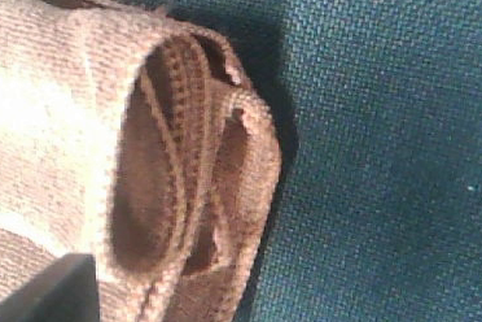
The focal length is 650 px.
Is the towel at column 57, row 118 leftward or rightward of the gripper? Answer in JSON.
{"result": "left"}
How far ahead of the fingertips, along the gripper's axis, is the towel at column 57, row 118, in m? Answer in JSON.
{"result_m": 0.024}
